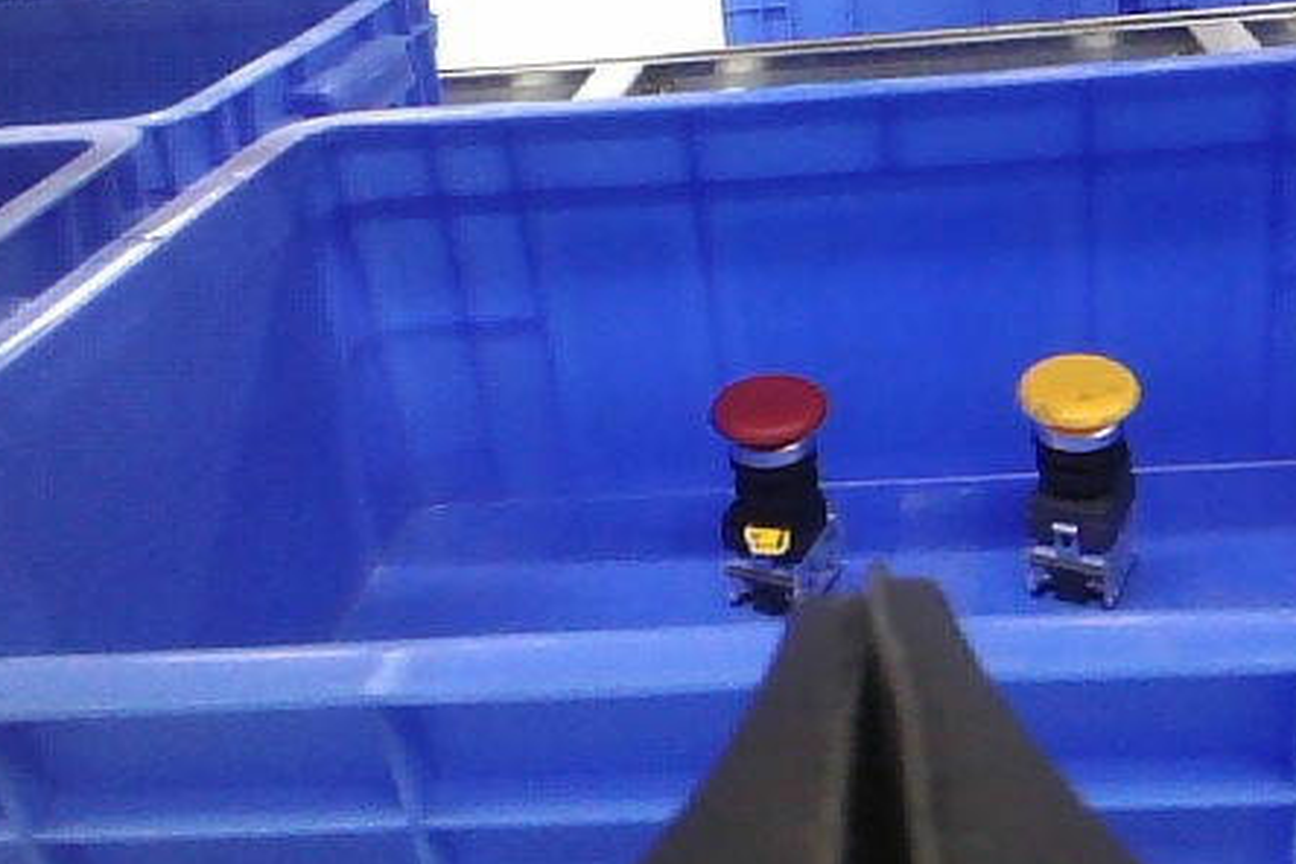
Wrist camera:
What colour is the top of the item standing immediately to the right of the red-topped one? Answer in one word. yellow
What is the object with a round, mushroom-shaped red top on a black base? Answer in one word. button
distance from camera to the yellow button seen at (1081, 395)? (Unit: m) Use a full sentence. From the viewpoint of this photo, the yellow button seen at (1081, 395) is 0.457 m away.
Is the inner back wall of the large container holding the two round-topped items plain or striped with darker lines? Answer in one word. striped
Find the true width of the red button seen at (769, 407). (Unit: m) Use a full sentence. A gripper closing on the red button seen at (769, 407) needs an opening of about 0.038 m.
